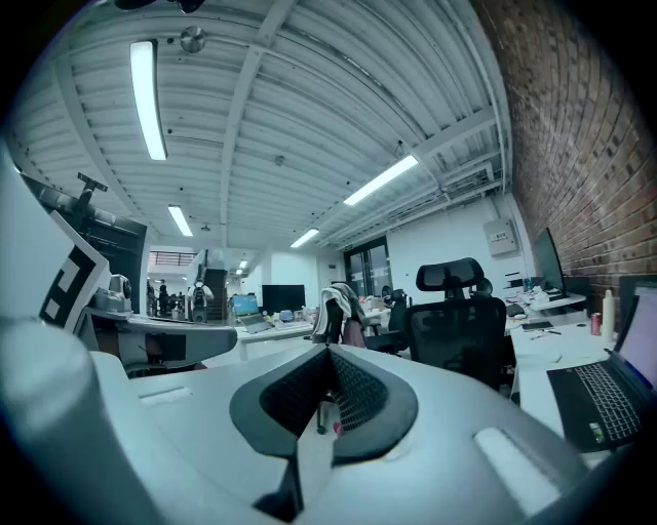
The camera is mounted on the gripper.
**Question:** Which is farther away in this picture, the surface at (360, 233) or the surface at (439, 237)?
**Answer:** the surface at (360, 233)

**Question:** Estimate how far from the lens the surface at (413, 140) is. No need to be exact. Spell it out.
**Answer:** one hundred fifty-three centimetres

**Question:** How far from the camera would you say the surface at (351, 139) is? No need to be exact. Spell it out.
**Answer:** one hundred fifty-six centimetres

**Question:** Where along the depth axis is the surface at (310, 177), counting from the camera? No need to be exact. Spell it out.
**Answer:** two hundred nineteen centimetres

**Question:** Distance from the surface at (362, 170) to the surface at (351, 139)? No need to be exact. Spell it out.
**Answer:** fifty-nine centimetres

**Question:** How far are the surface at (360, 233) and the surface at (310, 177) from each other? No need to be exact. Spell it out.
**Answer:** two hundred twenty-eight centimetres

